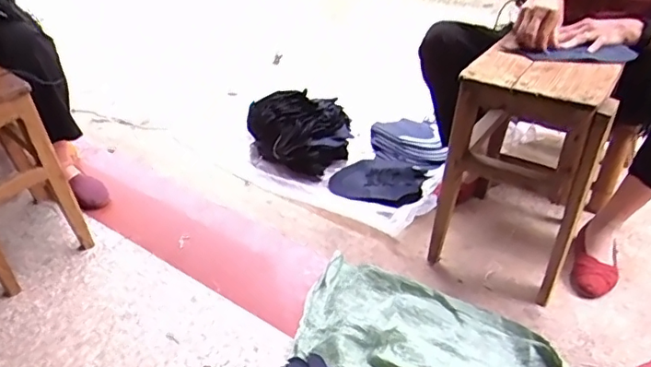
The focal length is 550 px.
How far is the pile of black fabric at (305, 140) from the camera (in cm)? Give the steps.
Edge pixels: (247, 129), (350, 129)
Actual size ≈ 29.3 cm
Size in pixels = 350 - 247 = 103 px
Depth = focal length * actual size / size in pixels = 550 * 29.3 / 103 = 156.5 cm
